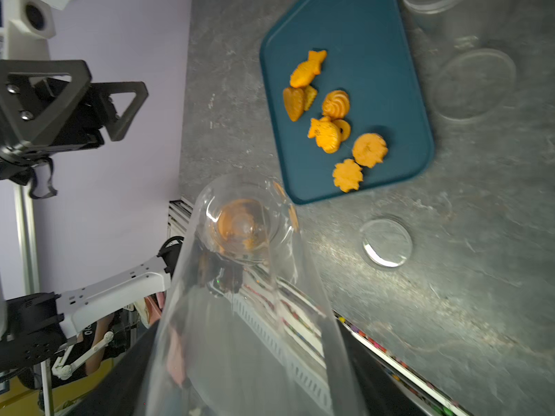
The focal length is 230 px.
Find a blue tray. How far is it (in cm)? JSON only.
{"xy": [357, 29], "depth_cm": 32.2}
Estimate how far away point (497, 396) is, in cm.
24.8
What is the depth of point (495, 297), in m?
0.243
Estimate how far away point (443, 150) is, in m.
0.264
